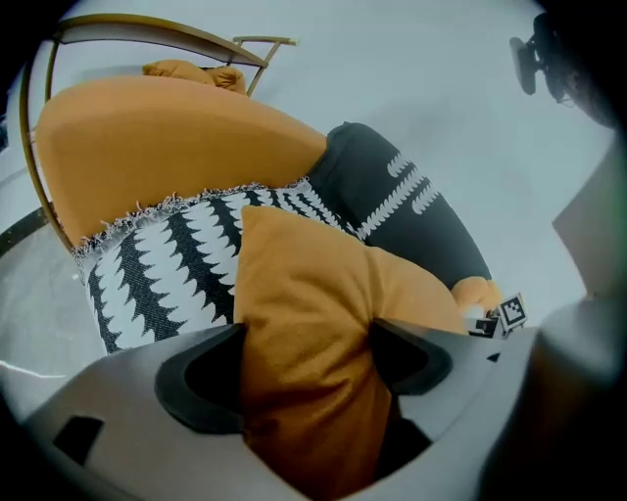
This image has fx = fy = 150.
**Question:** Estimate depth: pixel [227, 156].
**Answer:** 19.8 centimeters.

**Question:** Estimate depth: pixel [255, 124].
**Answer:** 18.7 centimeters.

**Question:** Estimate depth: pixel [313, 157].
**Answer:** 33.8 centimeters.

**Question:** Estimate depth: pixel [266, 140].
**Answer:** 22.2 centimeters.

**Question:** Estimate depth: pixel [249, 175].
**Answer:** 25.6 centimeters.

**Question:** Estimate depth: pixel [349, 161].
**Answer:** 36.3 centimeters.

